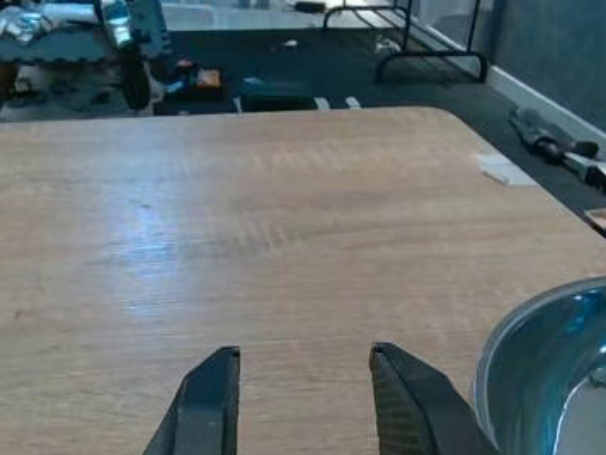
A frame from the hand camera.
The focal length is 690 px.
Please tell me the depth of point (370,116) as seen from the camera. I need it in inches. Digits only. 23.1
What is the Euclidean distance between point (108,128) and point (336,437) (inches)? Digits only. 14.2
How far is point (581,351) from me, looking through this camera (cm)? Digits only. 22.4
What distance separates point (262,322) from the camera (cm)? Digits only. 32.2
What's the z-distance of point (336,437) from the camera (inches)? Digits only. 10.2
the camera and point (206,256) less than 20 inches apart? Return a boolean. true
